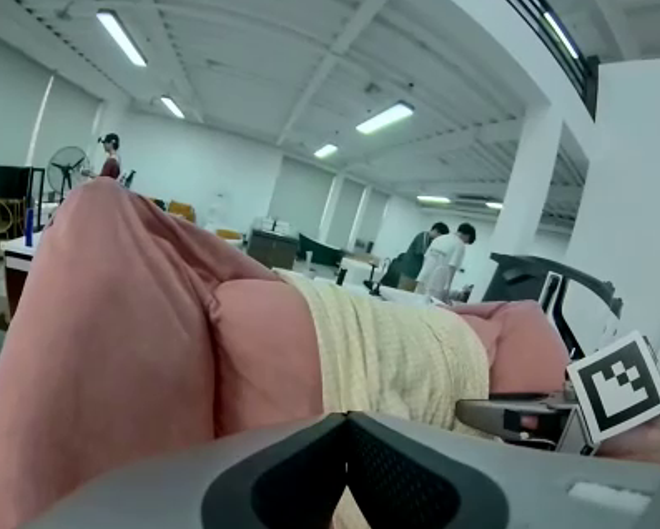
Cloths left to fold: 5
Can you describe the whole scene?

A gripper's dark jaws are at the bottom of the view, with a large draped pink fabric and a cream textured cloth just beyond them. Behind is a bright white room with ceiling lights, desks and a standing fan. A few people are in the background, including two near each other on the right.

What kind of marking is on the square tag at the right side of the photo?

A black-and-white blocky marker pattern

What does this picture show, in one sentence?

It shows a gripper-mounted camera's view of pink fabric and a cream cloth in a large white room with people in the background.

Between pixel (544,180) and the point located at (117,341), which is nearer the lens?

point located at (117,341)

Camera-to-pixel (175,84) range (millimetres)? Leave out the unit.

3412

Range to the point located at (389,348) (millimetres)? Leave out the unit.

204

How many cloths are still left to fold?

5 cloths

